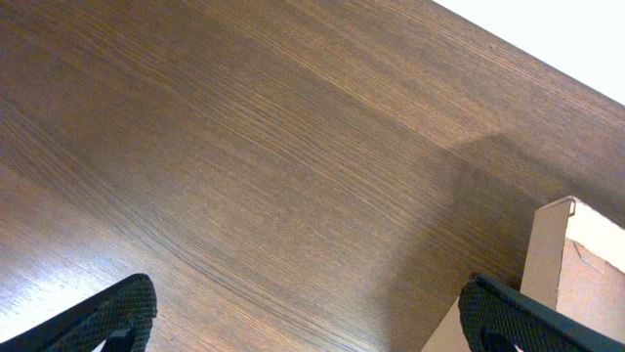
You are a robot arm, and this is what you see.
**Question:** What depth would a depth sensor at the camera report for the spot at (520, 70)? Write numbers in words.
**Answer:** Three hundred seventy-six millimetres.

**Question:** nearer the camera? the spot at (509, 306) or the spot at (381, 295)
**Answer:** The spot at (509, 306).

**Question:** The spot at (374, 147) is how far from the camera? Write numbers in words.
**Answer:** Three hundred seventy-one millimetres.

**Question:** Give the depth of the spot at (422, 33) relative to the camera. Write numbers in words.
**Answer:** Three hundred seventy-eight millimetres.

**Question:** Depth difference? the spot at (189, 296) vs. the spot at (555, 233). Write numbers in words.
**Answer:** Seventy-four millimetres.

**Question:** How far are the spot at (381, 295) and the spot at (189, 296) from each other? Write numbers in words.
**Answer:** Two hundred twenty millimetres.

**Question:** How distant is the spot at (422, 33) from the spot at (374, 147)? Write numbers in words.
**Answer:** One hundred forty-nine millimetres.

